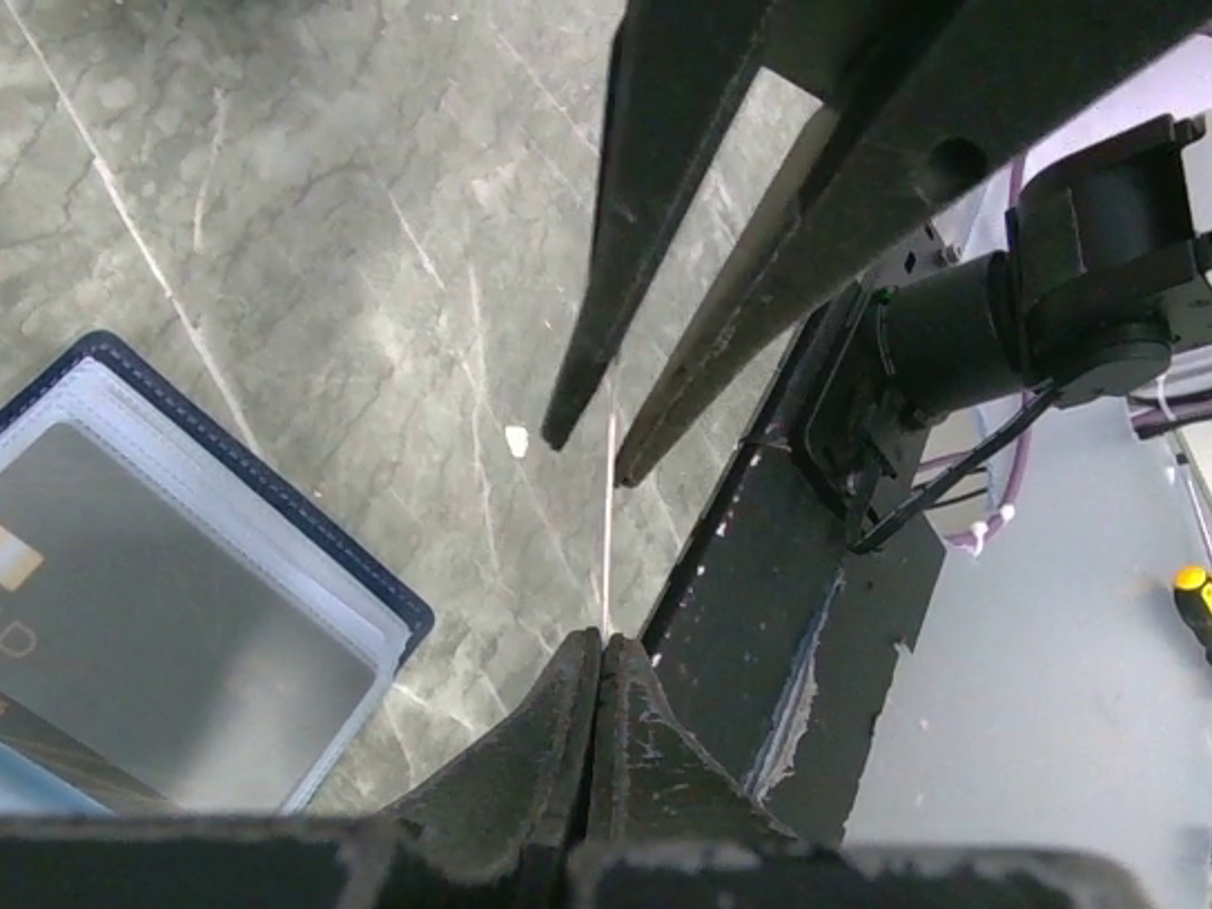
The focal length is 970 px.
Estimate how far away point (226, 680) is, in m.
0.203
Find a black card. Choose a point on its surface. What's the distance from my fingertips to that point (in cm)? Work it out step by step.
Where the fingertips would meet: pixel (608, 654), depth ≈ 14.9 cm
Black card: pixel (70, 618), depth ≈ 18.5 cm
Ahead = object depth - fingertip depth = 18.5 - 14.9 = 3.6 cm
Right of the fingertips ≈ -10.6 cm
Down from the fingertips ≈ -0.2 cm
Straight-line distance = √(ahead² + right² + down²) = √(3.6² + (-10.6)² + (-0.2)²) = 11.2 cm
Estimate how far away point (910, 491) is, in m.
0.444
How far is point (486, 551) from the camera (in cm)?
28.0
